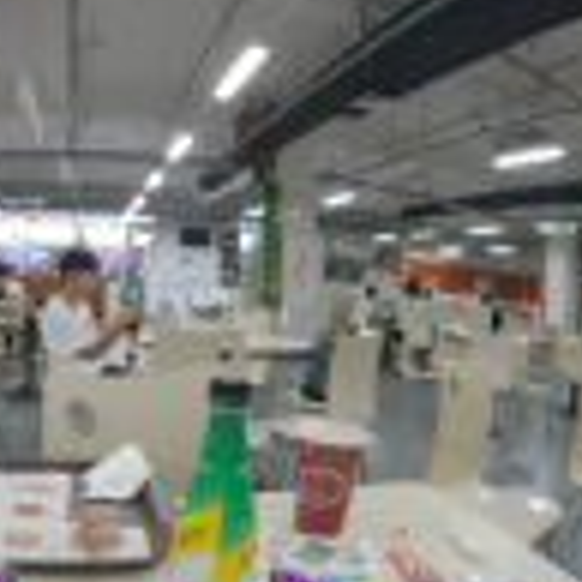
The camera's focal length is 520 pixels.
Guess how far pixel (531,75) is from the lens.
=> About 15.5 ft.
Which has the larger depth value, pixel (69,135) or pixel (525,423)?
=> My answer is pixel (69,135).
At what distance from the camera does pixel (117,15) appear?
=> Its depth is about 13.6 ft.
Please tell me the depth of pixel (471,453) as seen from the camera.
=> Roughly 5.6 ft.
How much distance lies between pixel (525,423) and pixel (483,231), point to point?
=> Estimated: 13.6 ft.
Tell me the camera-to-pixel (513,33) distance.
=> Approximately 10.0 ft.
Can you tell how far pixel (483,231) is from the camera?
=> It's 27.2 ft away.
